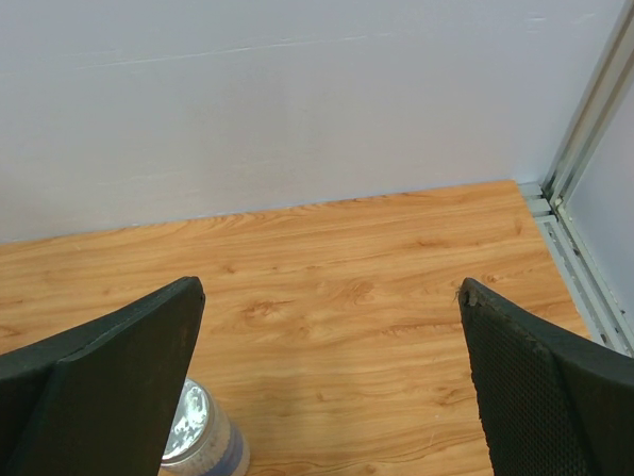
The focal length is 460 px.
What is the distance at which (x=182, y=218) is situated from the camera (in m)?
0.626

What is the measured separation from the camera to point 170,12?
0.407 m

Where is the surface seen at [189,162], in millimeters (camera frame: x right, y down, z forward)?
(-150, -90, 549)

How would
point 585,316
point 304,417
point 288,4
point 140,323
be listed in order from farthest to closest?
point 585,316 > point 304,417 > point 288,4 > point 140,323

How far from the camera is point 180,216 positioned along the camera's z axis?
623mm

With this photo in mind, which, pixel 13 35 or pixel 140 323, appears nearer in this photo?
pixel 140 323

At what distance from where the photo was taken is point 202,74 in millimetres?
459

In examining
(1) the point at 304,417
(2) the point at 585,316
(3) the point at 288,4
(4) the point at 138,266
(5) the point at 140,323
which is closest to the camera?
(5) the point at 140,323

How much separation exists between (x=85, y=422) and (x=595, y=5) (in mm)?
540

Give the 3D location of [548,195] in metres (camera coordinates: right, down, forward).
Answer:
(0.332, -0.061, 0.633)

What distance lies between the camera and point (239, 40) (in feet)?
1.424

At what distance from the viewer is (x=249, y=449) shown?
45.0cm

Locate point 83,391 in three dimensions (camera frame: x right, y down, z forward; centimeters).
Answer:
(-4.4, 2.9, 8.9)

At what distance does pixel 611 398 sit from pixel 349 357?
17.67 inches

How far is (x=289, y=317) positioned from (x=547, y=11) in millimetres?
420

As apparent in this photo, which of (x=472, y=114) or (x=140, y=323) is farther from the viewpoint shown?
(x=472, y=114)

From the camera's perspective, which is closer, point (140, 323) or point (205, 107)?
point (140, 323)

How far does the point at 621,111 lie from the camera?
49.2 centimetres

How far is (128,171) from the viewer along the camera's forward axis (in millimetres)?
552

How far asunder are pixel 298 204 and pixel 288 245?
6.7 centimetres

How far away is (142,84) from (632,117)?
1.718ft

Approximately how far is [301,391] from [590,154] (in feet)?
1.506

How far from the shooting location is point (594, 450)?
0.211 feet
